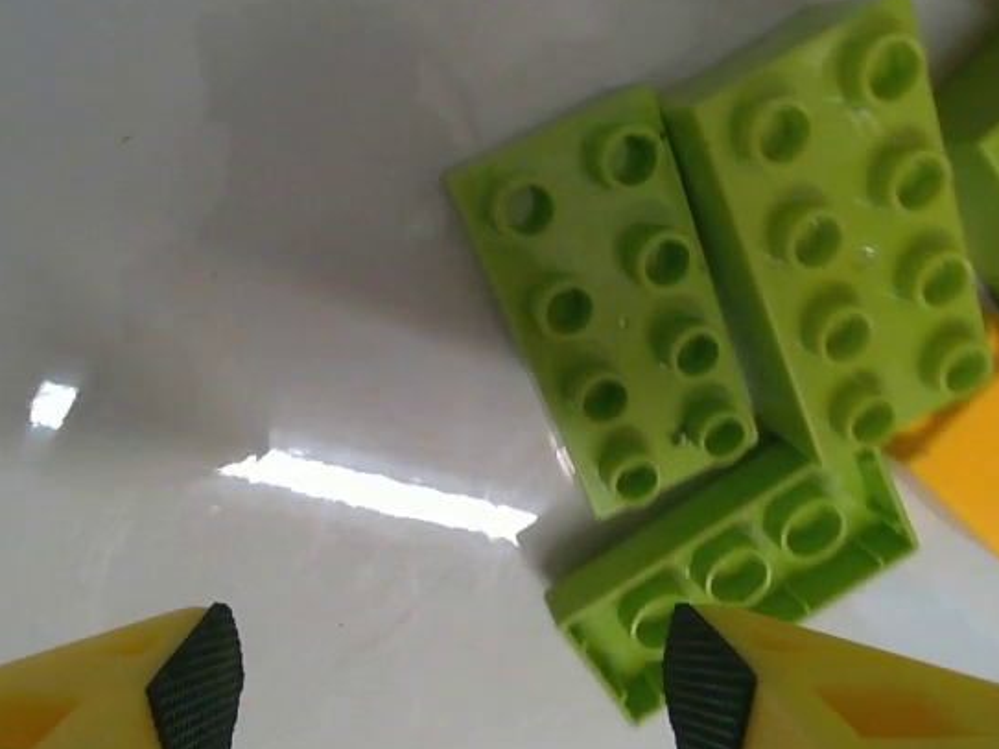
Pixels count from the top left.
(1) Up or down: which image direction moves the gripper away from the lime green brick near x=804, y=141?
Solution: down
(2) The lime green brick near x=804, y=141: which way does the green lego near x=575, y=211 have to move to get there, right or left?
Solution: right
